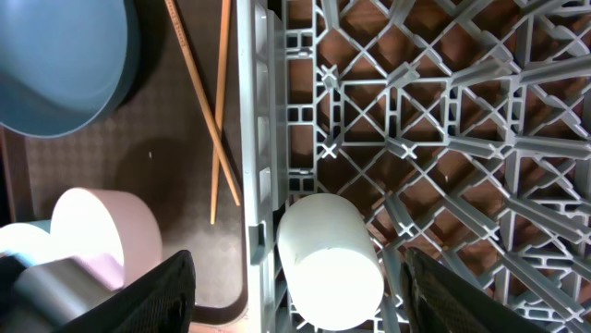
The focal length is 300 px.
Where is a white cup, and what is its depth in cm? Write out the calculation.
Pixel: (327, 253)
Endpoints: (285, 275), (373, 248)
Size in pixels = sqrt((373 - 285)^2 + (275 - 248)^2) = 92 px
Physical size ≈ 5.9 cm
Depth = focal length * physical size / size in pixels = 300 * 5.9 / 92 = 19.2 cm
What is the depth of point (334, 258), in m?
0.180
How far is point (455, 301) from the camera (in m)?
0.062
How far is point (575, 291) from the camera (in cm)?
25.6
